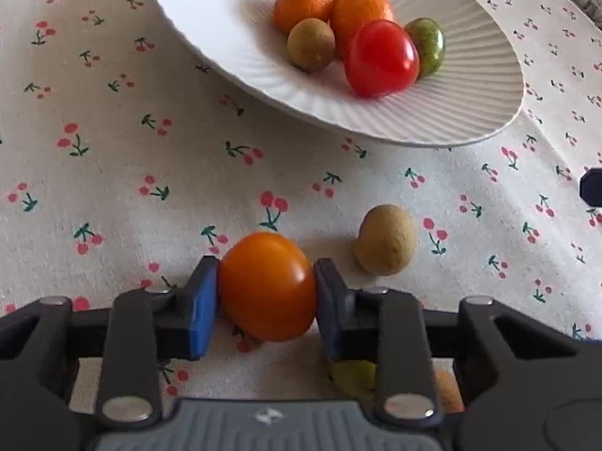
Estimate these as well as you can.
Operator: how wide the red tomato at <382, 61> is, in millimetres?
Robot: 36mm
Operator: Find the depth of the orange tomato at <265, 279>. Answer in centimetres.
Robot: 13.4cm.
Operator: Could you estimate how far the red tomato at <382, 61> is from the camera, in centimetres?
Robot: That's 21.9cm.
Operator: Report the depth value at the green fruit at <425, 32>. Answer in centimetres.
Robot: I'd say 24.8cm.
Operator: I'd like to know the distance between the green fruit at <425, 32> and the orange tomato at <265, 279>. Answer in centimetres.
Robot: The distance is about 17.6cm.
